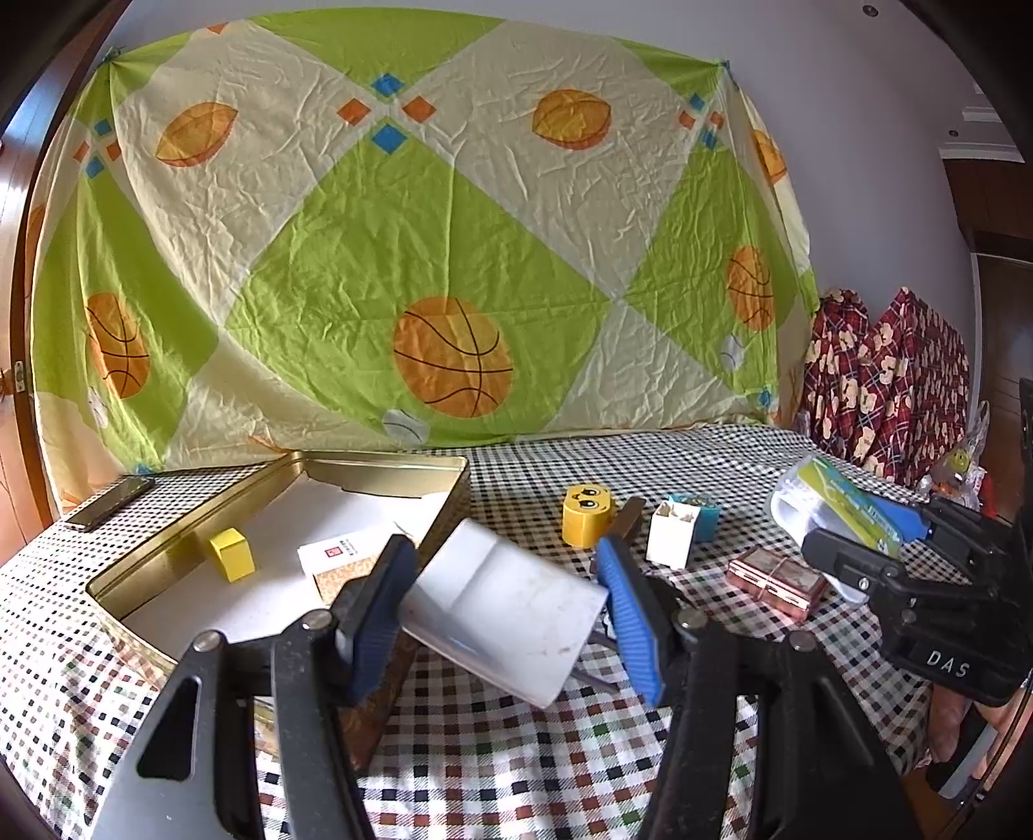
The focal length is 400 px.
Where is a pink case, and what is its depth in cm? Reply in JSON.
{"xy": [778, 579], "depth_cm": 20.6}
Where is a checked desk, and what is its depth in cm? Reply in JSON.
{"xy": [646, 453], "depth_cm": 51.3}
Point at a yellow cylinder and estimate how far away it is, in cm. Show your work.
Pixel: (586, 515)
Edge pixels: (562, 512), (612, 520)
Apparent span = √((612 − 562)² + (520 − 512)²) = 51 px
True span ≈ 4.0 cm
Depth = focal length × true span / apparent span = 400 × 4.0 / 51 = 31.4 cm
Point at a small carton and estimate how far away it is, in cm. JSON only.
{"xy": [343, 559], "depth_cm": 22.5}
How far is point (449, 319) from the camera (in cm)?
47.4
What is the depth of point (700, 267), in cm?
54.6
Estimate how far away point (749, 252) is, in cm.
56.0
